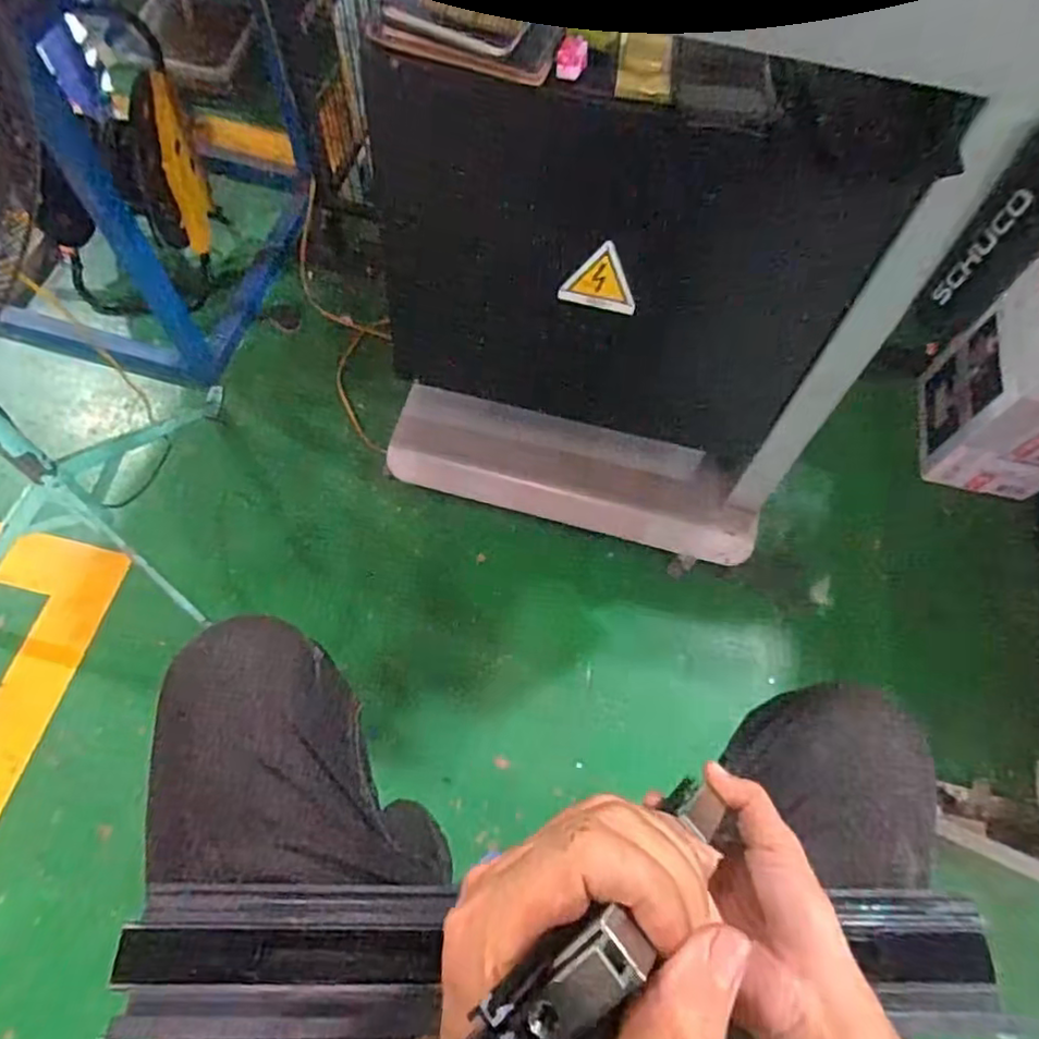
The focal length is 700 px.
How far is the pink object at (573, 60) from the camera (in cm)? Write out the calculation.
Opposite edges: (570, 34), (570, 82)
Physical span ≈ 4.8 cm
Span in pixels = 82 - 34 = 48 px
Depth = focal length * physical span / span in pixels = 700 * 4.8 / 48 = 70.0 cm
